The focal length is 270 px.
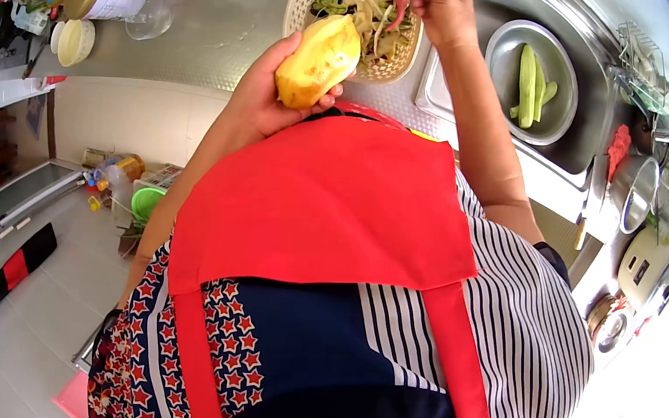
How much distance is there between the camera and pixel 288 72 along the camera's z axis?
0.231 metres

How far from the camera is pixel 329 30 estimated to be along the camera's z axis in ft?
0.712

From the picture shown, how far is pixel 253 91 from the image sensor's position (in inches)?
9.68

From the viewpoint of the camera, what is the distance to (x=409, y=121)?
1.565 feet

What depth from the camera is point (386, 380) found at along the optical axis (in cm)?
10.3

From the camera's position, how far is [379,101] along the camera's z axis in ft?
1.529

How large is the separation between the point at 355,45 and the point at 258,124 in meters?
0.130

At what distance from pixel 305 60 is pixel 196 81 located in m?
0.371

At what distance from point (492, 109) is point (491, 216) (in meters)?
0.127

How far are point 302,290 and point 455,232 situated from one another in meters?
0.094

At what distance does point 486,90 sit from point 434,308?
0.862ft

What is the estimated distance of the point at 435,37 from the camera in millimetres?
257

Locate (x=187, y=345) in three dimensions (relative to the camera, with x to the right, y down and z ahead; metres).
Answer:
(-0.082, 0.078, 0.122)

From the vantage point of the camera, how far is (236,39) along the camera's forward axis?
422mm

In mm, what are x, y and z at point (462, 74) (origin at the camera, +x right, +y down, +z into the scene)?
(151, -155, 261)

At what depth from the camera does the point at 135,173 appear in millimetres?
1355

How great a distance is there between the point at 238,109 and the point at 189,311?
0.202m

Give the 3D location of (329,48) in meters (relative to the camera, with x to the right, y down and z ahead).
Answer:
(-0.002, -0.151, 0.223)
